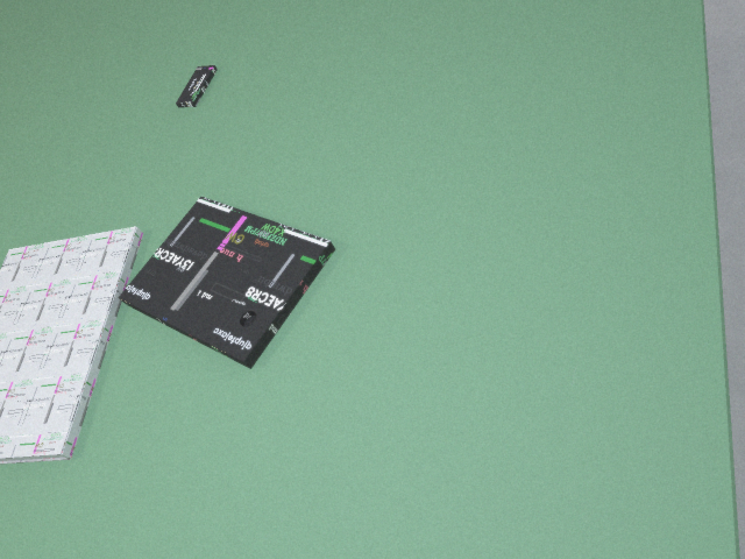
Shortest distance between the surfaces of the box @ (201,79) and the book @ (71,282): 17 centimetres
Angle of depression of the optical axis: 50°
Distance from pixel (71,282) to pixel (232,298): 18 centimetres
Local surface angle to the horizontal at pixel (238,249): 0°
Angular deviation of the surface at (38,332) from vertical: 90°
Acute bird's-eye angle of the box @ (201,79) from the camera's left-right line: 72°
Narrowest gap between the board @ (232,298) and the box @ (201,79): 15 centimetres
